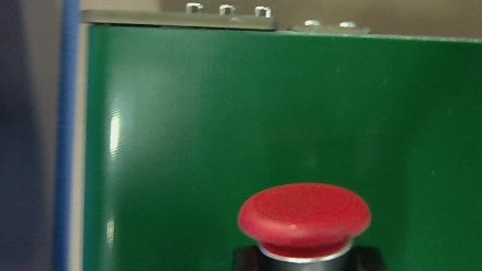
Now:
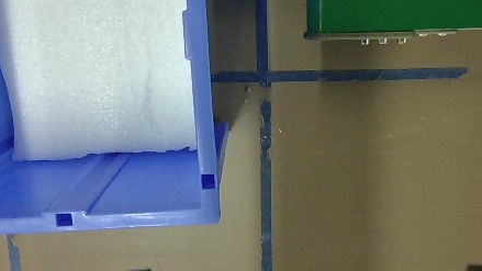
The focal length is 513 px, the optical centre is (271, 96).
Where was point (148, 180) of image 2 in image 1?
out of view
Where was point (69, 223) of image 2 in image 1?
out of view
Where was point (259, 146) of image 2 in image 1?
out of view
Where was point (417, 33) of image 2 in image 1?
out of view
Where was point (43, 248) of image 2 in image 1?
out of view
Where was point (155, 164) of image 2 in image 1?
out of view
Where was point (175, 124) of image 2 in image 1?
out of view
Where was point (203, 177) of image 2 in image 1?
out of view
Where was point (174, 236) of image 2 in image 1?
out of view
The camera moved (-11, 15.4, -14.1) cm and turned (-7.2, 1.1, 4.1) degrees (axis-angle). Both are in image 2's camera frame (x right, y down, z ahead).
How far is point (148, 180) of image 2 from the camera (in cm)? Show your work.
Match in image 1: out of view, so can't triangulate
Depth by eye ≈ 38.6 cm
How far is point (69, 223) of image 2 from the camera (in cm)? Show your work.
Match in image 1: out of view, so can't triangulate
Depth by eye ≈ 33.6 cm
